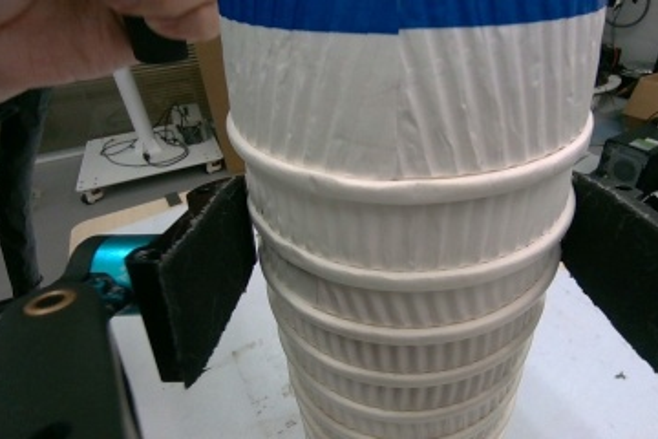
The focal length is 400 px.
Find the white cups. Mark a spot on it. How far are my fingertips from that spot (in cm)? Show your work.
Where the fingertips would meet: at (407, 242), depth ≈ 11.2 cm
White cups: at (410, 302), depth ≈ 7.3 cm
Forward = object depth - fingertip depth = 7.3 - 11.2 = -3.9 cm
Right of the fingertips ≈ -0.3 cm
Down from the fingertips ≈ 0.9 cm
Total distance = √(forward² + right² + down²) = √((-3.9)² + (-0.3)² + 0.9²) = 4.0 cm
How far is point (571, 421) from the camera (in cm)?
32.2
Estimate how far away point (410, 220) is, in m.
0.063
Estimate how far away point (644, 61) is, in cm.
297.1
